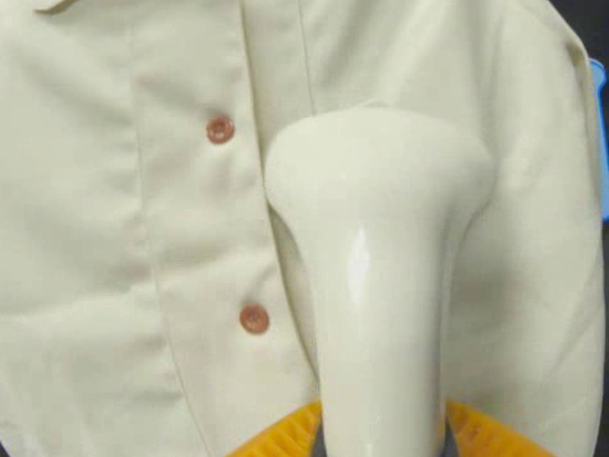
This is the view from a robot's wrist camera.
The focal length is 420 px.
Prompt: Tell me the distance from the viewpoint to the lowest button located at <253, 319>.
Response: Around 185 millimeters.

Prompt: depth of pixel <290, 388>
Response: Around 177 millimeters.

Prompt: Of the two, the garment steamer located at <379, 312> and the shirt located at <175, 171>, which one is farther back?
Response: The shirt.

Prompt: What is the distance between the camera and pixel <434, 28>?
Response: Around 193 millimeters.

Prompt: How far is the garment steamer located at <379, 312> from the lowest button located at <253, 319>?
Response: Around 93 millimeters.

